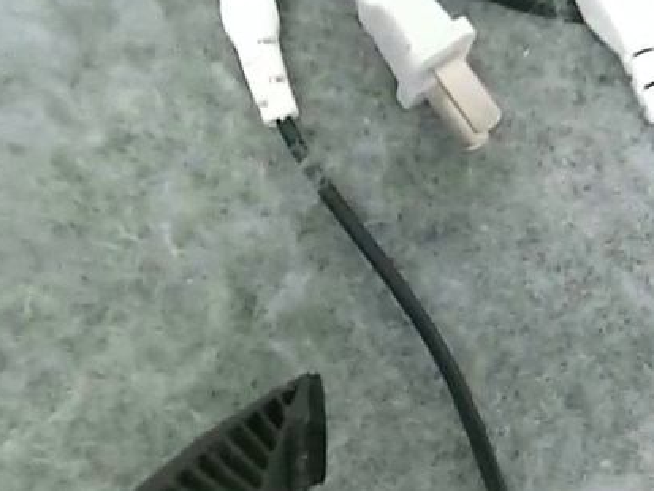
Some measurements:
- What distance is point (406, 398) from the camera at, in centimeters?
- Approx. 13.4 cm
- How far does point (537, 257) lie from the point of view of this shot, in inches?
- Approx. 5.6 in
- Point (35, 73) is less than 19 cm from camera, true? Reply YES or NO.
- YES
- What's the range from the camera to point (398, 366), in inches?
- Approx. 5.3 in
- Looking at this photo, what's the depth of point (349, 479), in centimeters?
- Approx. 13.0 cm
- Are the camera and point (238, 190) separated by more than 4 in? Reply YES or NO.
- YES
